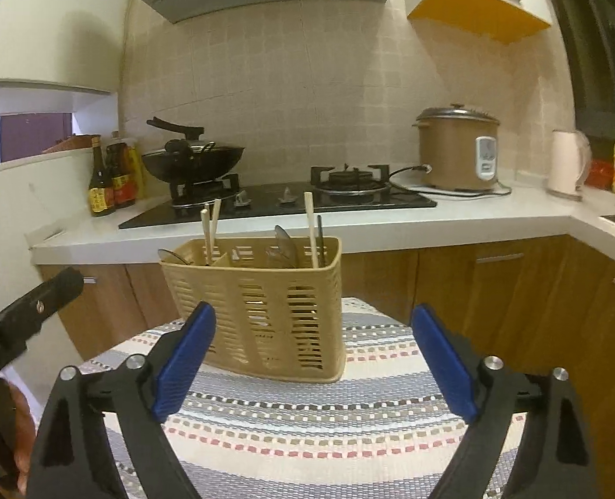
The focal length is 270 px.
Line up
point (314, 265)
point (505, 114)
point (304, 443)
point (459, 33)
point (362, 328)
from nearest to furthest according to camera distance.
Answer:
point (304, 443) < point (314, 265) < point (362, 328) < point (459, 33) < point (505, 114)

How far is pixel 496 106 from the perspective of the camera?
0.869m

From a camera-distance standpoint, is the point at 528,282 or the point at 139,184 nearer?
the point at 528,282

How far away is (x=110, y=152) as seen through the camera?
75.5cm

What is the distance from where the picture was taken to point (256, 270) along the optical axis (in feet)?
0.742

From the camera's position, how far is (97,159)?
69.0 cm

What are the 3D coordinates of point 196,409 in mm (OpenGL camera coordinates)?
(-124, -180, -244)

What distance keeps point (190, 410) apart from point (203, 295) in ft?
0.451

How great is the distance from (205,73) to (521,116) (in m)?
1.405

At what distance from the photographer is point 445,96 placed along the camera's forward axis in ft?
2.866

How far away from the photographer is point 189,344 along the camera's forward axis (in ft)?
0.279

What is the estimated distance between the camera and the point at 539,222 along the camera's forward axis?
438 millimetres

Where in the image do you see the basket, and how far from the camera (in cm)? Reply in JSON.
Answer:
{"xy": [256, 302], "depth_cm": 24.5}

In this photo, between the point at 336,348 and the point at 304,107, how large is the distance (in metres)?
0.908

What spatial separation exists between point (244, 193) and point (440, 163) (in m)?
0.559

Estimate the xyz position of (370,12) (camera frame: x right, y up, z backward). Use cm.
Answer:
(24.7, 94.6, -74.4)

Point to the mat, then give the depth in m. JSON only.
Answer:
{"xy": [317, 424], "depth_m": 0.225}

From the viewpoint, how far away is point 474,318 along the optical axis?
0.550 meters

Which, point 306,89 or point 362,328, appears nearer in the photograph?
point 362,328
